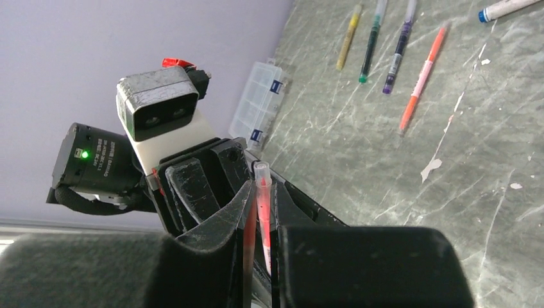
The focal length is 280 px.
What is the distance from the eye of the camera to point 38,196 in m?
0.595

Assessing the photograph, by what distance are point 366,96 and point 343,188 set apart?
151 mm

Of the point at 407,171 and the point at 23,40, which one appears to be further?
the point at 23,40

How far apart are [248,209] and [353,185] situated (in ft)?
1.130

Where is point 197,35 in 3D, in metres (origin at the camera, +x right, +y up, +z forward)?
(-0.187, 0.276, 0.653)

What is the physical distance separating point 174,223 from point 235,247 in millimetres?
152

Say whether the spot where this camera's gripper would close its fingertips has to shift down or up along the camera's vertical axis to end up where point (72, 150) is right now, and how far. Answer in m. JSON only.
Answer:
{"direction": "up", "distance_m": 0.020}

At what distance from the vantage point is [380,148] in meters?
0.398

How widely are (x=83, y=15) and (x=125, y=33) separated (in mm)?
76

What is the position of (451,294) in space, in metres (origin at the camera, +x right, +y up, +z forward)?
(0.019, -0.016, 0.031)

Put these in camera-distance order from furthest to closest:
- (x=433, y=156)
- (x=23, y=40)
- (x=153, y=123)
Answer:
1. (x=23, y=40)
2. (x=433, y=156)
3. (x=153, y=123)

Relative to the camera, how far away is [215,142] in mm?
207

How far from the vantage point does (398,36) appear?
41.7cm

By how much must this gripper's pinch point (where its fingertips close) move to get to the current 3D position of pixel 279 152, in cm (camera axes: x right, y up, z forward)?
(1.1, 1.9, 45.7)

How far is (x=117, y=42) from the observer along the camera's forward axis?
0.579m

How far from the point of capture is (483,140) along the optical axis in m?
0.294

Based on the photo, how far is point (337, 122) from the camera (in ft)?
1.580

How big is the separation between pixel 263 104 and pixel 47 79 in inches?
17.11

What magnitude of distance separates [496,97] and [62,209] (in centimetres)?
81.6

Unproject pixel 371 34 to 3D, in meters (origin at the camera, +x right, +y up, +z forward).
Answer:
(0.155, 0.194, 0.453)

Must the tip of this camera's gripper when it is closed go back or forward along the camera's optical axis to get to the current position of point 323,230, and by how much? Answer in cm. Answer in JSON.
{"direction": "back", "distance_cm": 11.4}

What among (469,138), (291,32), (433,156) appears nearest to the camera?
(469,138)

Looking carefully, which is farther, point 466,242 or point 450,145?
point 450,145

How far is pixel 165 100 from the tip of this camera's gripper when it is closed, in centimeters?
7.8

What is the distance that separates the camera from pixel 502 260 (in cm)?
25.8

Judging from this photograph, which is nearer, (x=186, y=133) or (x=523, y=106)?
(x=186, y=133)

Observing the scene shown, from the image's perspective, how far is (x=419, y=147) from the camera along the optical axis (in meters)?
0.350
